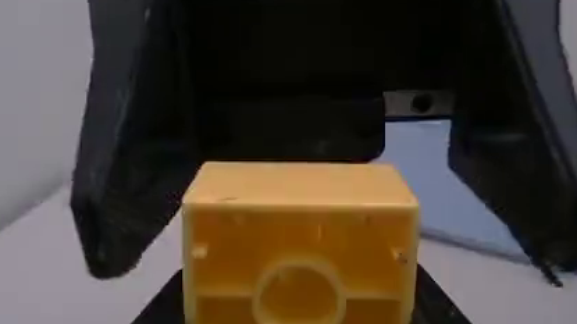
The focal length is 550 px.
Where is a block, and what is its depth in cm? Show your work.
Pixel: (301, 294)
Edges: (184, 294), (415, 294)
Apparent size = 415 − 184 = 231 px
Real size ≈ 3.2 cm
Depth = focal length × real size / apparent size = 550 × 3.2 / 231 = 7.6 cm
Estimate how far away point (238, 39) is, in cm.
14.5
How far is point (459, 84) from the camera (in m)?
0.13
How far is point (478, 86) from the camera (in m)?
0.11
